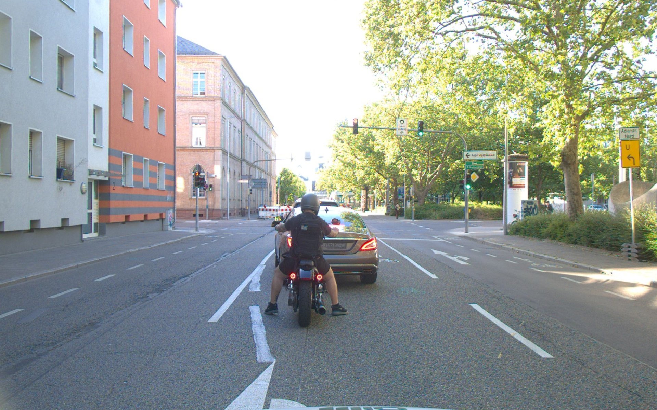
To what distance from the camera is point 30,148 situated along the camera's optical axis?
16006 millimetres

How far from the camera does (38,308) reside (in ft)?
27.3

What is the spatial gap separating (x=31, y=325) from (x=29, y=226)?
9.80m

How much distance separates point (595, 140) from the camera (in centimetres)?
2637

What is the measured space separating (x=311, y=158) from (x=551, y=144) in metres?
31.8

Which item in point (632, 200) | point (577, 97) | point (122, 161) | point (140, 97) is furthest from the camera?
point (140, 97)

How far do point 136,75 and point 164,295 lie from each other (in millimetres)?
17782

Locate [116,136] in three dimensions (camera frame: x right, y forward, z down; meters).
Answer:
(-8.82, 22.40, -2.52)

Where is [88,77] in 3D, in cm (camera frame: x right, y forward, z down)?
(-878, 1972, -424)

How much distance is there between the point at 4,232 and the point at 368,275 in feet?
34.0

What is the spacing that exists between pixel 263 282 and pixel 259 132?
65.2 meters

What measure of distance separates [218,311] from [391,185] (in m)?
72.1

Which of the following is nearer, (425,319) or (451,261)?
(425,319)

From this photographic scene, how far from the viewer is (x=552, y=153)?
69.7 ft

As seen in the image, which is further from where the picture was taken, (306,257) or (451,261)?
(451,261)

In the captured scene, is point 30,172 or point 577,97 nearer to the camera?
point 30,172

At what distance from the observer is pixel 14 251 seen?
15284 millimetres

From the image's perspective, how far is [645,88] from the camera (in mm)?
18706

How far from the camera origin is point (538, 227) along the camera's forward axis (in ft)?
76.0

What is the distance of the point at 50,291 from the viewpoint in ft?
32.6

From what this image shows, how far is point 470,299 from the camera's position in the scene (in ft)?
29.3

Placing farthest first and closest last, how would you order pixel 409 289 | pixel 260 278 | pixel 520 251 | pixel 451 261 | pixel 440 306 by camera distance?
pixel 520 251 > pixel 451 261 > pixel 260 278 > pixel 409 289 > pixel 440 306

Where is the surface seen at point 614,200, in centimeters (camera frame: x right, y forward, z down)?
(922, 1815, -4)
